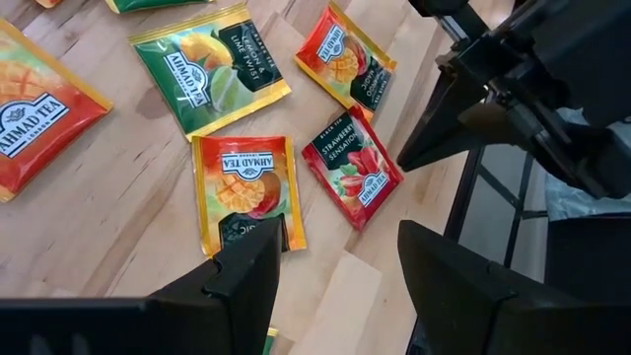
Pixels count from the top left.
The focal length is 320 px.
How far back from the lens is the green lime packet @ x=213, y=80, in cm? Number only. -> 19.4
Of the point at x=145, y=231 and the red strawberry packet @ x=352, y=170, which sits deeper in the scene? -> red strawberry packet @ x=352, y=170
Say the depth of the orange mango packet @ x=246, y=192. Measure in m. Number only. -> 0.199
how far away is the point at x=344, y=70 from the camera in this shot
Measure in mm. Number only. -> 249
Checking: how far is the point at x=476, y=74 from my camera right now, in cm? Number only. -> 18.7
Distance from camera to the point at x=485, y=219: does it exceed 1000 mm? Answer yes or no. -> Yes.
